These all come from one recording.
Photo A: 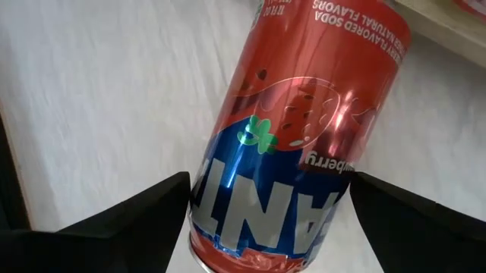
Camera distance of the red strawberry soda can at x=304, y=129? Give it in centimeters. About 8.0 cm.
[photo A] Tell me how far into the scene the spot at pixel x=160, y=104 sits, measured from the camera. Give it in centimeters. About 15.4 cm.
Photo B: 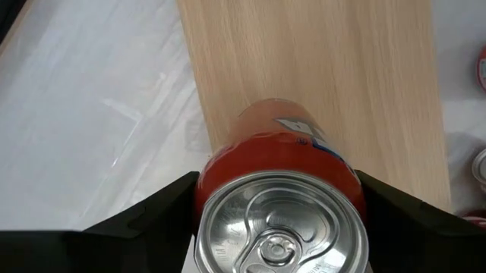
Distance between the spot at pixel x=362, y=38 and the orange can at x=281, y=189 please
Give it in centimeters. About 17.7 cm.
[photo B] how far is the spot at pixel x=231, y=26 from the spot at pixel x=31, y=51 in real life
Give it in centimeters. About 18.3 cm.
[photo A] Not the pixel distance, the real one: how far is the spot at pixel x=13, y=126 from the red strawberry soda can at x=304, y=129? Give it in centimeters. About 19.8 cm.
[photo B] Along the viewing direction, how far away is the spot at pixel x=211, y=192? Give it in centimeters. About 8.1 cm.
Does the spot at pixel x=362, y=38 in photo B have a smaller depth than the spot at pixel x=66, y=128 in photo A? No.
